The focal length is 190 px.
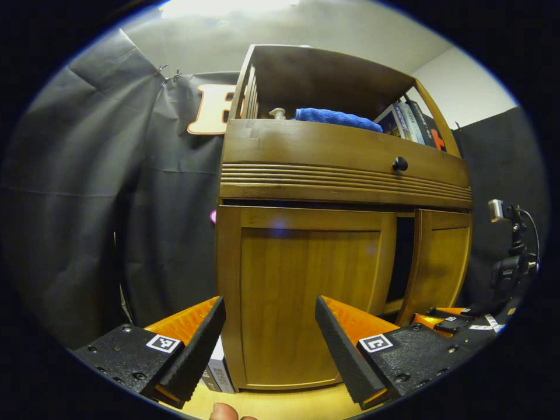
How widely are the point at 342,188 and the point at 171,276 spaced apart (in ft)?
2.077

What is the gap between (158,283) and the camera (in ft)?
1.654

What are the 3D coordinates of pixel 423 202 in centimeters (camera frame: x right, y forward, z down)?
(26.0, 26.5, -1.7)

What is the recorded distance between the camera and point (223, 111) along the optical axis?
2.027 ft

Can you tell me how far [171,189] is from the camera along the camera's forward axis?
0.578 metres

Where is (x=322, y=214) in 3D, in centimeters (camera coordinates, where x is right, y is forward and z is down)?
(5.9, 25.3, 0.8)

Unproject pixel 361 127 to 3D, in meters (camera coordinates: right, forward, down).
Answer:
(0.162, 0.308, -0.184)

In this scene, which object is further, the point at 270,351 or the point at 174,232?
the point at 174,232

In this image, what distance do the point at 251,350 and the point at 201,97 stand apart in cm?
94.3

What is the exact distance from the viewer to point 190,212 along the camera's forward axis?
23.67 inches

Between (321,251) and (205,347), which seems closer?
(205,347)

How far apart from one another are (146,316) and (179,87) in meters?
1.069

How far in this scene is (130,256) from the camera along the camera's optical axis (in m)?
0.443

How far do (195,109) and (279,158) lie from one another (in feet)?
2.010

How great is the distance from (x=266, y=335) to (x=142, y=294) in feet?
1.651

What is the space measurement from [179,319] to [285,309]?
0.187m

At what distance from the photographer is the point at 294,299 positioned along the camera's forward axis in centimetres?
24.2

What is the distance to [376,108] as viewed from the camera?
1.872ft

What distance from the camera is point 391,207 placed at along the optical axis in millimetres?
269

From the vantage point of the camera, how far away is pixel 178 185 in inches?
23.24

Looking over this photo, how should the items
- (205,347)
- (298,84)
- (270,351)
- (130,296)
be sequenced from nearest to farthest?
(205,347) < (270,351) < (130,296) < (298,84)

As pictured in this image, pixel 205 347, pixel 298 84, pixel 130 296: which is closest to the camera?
pixel 205 347

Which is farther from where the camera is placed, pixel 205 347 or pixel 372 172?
pixel 372 172
